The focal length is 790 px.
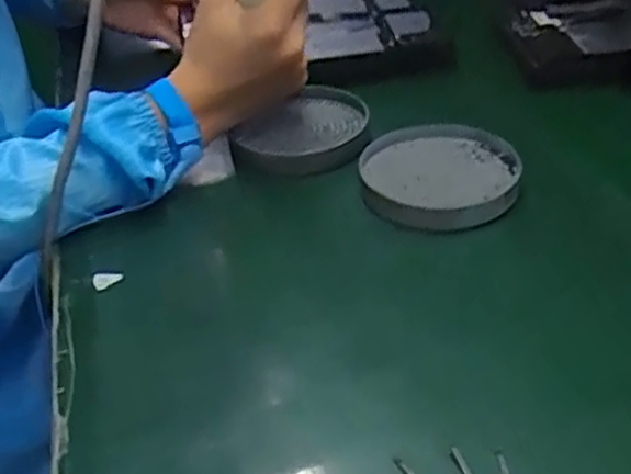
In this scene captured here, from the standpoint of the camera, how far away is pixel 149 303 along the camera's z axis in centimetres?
60.1

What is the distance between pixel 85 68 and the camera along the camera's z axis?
50.6 centimetres

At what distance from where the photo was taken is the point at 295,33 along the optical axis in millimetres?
573

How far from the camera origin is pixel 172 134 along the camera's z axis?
1.884ft

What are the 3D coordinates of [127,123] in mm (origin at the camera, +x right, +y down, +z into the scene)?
(-134, -81, 565)

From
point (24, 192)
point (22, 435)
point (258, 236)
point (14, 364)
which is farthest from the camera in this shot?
point (22, 435)

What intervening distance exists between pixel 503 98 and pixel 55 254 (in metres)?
0.411

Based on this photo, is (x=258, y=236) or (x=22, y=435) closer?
(x=258, y=236)

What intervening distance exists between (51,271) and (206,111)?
6.54 inches

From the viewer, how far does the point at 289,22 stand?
1.864 ft

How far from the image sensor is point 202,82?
0.591 metres

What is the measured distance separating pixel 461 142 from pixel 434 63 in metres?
0.151

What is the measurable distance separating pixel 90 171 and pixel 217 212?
9.9cm

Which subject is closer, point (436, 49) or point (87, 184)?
point (87, 184)

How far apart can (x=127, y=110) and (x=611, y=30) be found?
1.607 feet

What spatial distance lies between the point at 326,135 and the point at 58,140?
0.210m

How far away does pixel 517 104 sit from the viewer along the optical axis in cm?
72.2

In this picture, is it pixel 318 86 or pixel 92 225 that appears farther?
pixel 318 86

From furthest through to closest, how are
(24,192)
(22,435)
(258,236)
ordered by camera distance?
(22,435)
(258,236)
(24,192)

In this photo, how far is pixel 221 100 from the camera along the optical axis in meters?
0.601

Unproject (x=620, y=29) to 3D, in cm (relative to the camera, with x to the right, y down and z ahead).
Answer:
(29.9, -20.4, 78.2)

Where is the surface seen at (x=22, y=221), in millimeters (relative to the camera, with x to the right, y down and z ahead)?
(-194, -11, 525)

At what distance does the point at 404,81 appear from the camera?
0.720m
